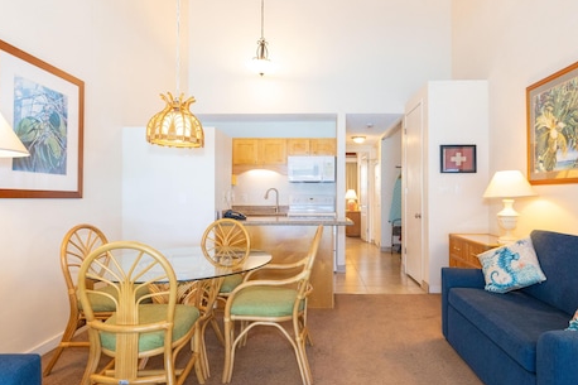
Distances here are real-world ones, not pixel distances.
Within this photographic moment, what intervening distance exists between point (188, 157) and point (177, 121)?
58.2 inches

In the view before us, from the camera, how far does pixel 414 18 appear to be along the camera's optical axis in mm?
4987

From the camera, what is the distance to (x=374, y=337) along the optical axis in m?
2.73

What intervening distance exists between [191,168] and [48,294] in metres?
1.72

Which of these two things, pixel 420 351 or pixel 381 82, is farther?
pixel 381 82

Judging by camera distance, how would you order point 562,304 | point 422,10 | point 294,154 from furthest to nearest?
point 294,154 > point 422,10 > point 562,304

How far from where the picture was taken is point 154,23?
172 inches

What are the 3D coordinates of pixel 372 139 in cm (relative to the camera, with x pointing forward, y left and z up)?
(732, -186, 116)

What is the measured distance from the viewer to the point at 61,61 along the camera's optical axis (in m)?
2.85

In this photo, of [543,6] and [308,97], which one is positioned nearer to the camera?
[543,6]

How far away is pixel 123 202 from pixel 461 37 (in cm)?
481

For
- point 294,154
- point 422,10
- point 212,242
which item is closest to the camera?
point 212,242

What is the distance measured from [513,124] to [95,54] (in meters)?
4.09

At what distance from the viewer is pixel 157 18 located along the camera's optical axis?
442 cm

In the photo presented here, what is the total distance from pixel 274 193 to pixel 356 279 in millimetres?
2370

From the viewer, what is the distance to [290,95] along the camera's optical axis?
525 cm

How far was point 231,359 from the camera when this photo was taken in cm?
216

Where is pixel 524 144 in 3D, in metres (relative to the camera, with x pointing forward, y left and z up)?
(3.14, -2.29, 0.47)

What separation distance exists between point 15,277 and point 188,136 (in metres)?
1.49

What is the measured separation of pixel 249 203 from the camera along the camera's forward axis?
642 centimetres

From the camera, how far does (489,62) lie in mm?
3802

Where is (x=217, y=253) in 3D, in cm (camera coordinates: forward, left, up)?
(274, 55, -48)

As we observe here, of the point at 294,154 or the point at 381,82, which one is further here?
the point at 294,154
